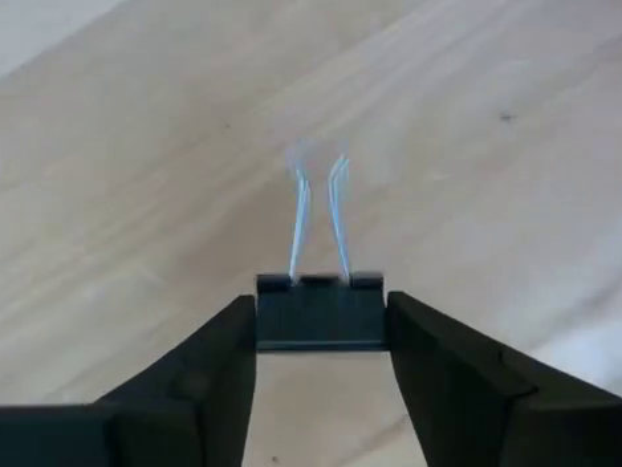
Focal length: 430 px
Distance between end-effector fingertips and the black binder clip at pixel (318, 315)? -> approximately 1 cm
